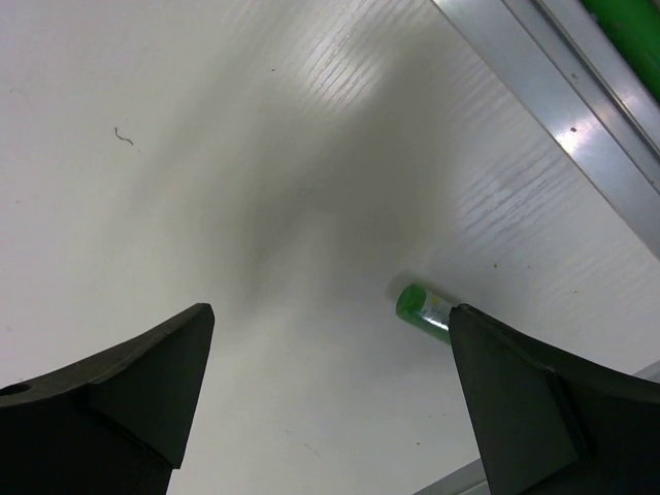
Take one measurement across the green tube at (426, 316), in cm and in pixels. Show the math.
Actual size ≈ 1.7 cm
Edge pixels: (420, 328), (437, 296)
Size in the image = √((437 − 420)² + (328 − 296)²) = 36 px
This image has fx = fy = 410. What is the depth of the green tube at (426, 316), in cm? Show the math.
Depth = focal length × actual size ÷ size in the image = 410 × 1.7 ÷ 36 = 19.4 cm
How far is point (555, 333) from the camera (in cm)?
19.8
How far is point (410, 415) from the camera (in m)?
0.23
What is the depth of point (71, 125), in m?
0.18
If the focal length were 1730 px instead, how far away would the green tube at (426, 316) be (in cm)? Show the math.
Depth = focal length × actual size ÷ size in the image = 1730 × 1.7 ÷ 36 = 81.7 cm
